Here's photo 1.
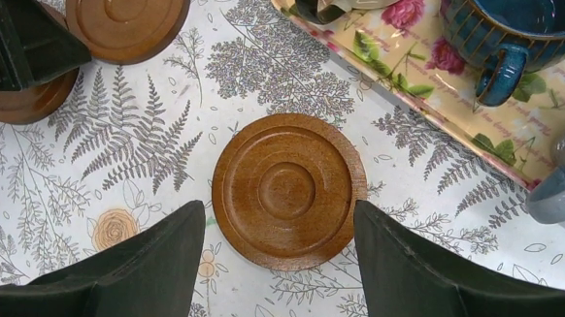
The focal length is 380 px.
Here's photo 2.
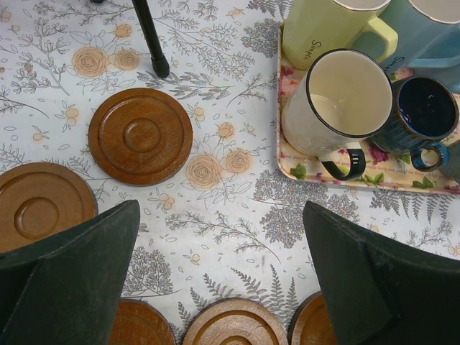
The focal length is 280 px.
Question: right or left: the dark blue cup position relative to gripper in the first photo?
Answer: right

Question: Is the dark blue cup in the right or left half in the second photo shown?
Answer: right

